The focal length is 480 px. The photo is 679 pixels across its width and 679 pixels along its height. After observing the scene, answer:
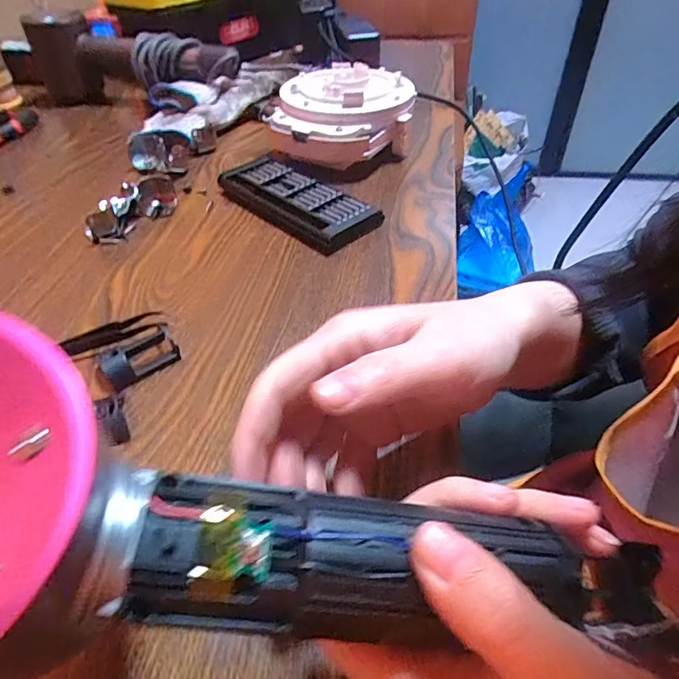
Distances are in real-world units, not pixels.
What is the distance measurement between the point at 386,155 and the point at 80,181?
300 mm

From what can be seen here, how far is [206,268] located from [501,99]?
1.53 metres

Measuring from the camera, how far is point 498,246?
123.2cm

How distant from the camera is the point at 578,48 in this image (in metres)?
1.49

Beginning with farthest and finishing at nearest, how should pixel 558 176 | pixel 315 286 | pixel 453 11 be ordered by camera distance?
pixel 558 176 → pixel 453 11 → pixel 315 286

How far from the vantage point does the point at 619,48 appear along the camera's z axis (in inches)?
61.01

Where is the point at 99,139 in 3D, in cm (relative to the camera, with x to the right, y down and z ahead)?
(-26.1, -21.7, 51.9)

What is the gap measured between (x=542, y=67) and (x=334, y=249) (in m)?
1.55

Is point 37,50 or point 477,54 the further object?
point 477,54

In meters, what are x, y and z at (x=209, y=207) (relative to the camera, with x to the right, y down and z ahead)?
(-0.120, -0.122, 0.441)

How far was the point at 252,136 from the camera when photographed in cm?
54.6

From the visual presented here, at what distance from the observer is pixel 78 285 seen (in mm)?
358

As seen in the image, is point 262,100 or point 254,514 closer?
point 254,514

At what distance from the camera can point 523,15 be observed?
1.43m

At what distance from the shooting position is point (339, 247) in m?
0.39

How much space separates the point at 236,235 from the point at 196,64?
0.988 ft

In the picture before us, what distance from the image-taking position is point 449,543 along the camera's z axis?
0.376 ft

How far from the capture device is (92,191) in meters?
0.45

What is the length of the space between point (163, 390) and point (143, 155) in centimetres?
31.8

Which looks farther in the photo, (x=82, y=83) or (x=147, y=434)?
(x=82, y=83)

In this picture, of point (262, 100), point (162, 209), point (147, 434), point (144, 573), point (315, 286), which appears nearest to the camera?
point (144, 573)

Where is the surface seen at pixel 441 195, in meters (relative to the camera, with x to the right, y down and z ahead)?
(0.095, -0.133, 0.442)

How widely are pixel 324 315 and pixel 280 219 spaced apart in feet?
0.42
